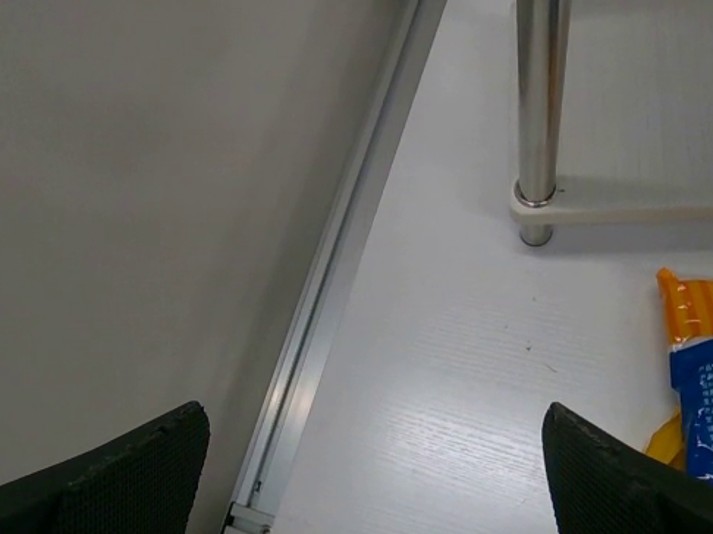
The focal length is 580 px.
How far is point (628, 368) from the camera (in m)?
0.42
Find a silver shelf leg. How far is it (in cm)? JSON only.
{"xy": [543, 9], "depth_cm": 25.7}
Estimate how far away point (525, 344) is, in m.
0.45
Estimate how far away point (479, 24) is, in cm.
54.3
